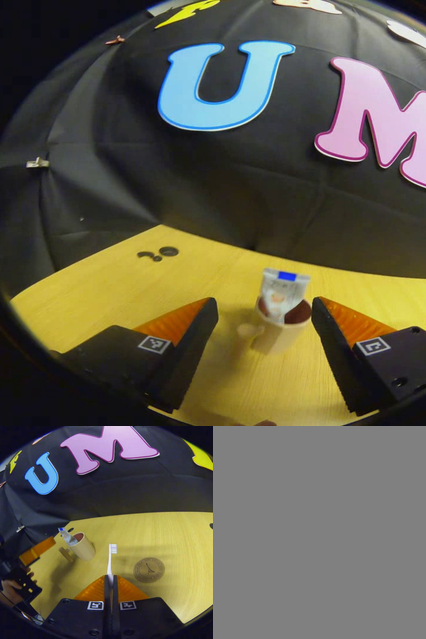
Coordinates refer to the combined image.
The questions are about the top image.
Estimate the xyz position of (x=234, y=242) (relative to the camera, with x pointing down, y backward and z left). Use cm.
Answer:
(9.6, -53.7, -5.9)

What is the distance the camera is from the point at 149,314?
0.269m

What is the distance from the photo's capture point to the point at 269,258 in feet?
1.592

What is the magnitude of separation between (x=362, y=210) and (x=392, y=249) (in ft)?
0.573

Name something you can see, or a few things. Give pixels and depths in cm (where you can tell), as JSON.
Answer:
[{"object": "beige cup", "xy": [280, 331], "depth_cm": 16.0}, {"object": "toothpaste tube", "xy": [280, 290], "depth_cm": 16.7}, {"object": "wooden desktop", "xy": [114, 295]}]

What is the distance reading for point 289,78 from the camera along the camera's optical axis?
282 millimetres

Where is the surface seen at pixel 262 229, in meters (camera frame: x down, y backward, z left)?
(0.048, -0.471, -0.127)

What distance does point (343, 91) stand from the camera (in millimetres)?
242

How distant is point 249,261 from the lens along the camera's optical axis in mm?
467

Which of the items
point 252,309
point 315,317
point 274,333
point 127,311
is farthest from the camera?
point 252,309

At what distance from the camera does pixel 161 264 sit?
0.426 meters

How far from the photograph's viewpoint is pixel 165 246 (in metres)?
0.510

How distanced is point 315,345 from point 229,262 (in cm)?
30.0

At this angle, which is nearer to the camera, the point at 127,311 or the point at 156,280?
the point at 127,311

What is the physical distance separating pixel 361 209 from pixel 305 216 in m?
0.138

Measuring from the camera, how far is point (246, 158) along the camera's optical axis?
0.401 metres

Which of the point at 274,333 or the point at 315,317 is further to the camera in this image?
the point at 274,333

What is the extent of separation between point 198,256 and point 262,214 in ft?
0.669
